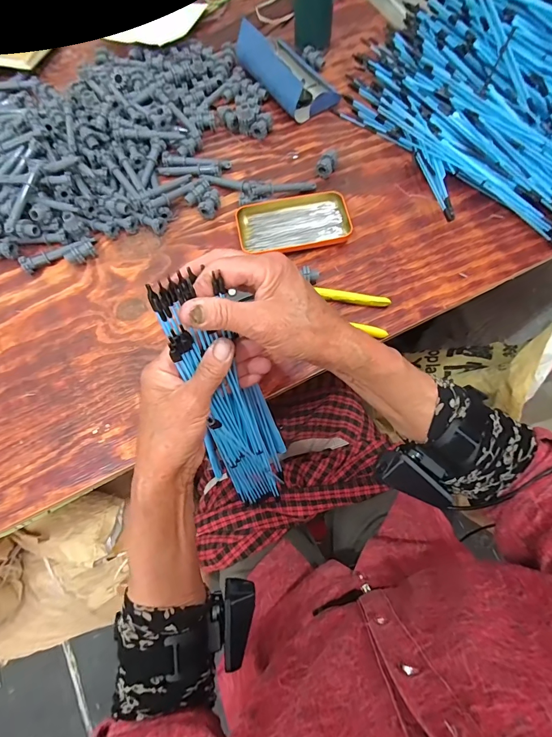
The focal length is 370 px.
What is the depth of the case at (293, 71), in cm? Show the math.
Opposite edges: (242, 20), (331, 109)
True span ≈ 19.0 cm
Span in pixels = √((331 − 242)² + (109 − 20)²) = 126 px
Depth = focal length × true span / span in pixels = 370 × 19.0 / 126 = 55.8 cm
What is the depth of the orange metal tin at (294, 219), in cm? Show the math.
Opposite edges: (237, 233), (349, 214)
True span ≈ 14.9 cm
Span in pixels = √((349 − 237)² + (233 − 214)²) = 114 px
Depth = focal length × true span / span in pixels = 370 × 14.9 / 114 = 48.4 cm
